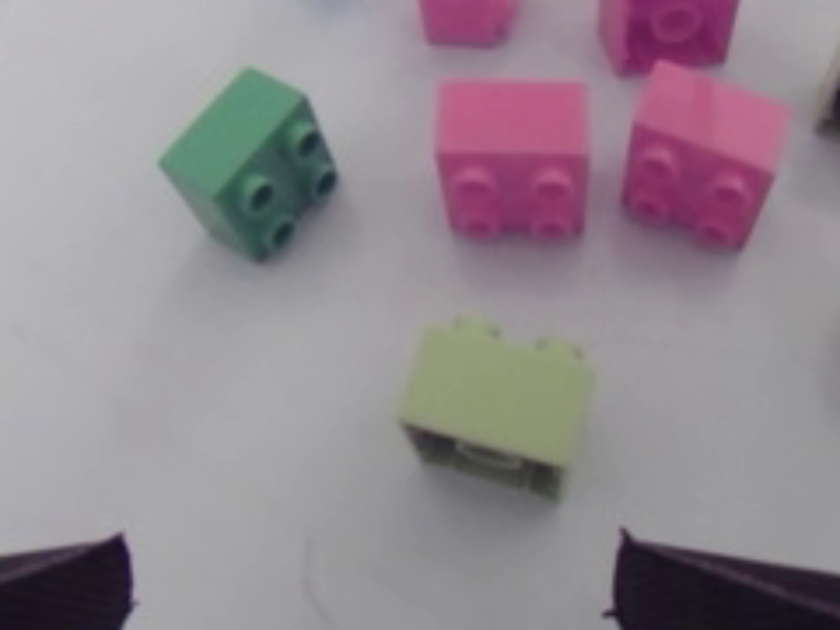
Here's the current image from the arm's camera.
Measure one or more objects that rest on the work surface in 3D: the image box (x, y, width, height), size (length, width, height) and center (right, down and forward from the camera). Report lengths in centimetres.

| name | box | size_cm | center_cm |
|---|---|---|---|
| light green toy block | [399, 318, 193, 182] | [3.0, 2.3, 3.2] | [1.5, 2.0, 14.9] |
| light green toy block | [161, 66, 179, 196] | [3.3, 2.4, 3.1] | [-3.7, -3.2, 17.9] |

